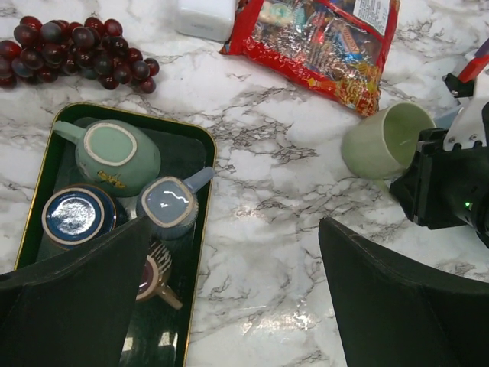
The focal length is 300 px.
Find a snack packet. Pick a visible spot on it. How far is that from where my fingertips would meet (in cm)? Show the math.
Where the fingertips would meet: at (233, 225), depth ≈ 14.9 cm
Snack packet: at (330, 45), depth ≈ 42.0 cm
Ahead = object depth − fingertip depth = 42.0 − 14.9 = 27.1 cm
Right of the fingertips ≈ 12.5 cm
Down from the fingertips ≈ -21.9 cm
Total distance = √(ahead² + right² + down²) = √(27.1² + 12.5² + (-21.9)²) = 37.0 cm
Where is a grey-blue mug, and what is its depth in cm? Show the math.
Pixel: (166, 199)
Opposite edges: (145, 187), (197, 208)
Apparent size = √((197 − 145)² + (208 − 187)²) = 56 px
True size ≈ 5.1 cm
Depth = focal length × true size ÷ apparent size = 300 × 5.1 ÷ 56 = 27.3 cm
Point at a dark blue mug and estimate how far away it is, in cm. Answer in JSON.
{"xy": [80, 213], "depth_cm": 26.2}
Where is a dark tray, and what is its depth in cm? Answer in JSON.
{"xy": [158, 332], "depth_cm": 33.6}
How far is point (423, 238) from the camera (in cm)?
44.5
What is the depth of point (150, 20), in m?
0.40
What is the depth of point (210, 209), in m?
0.38
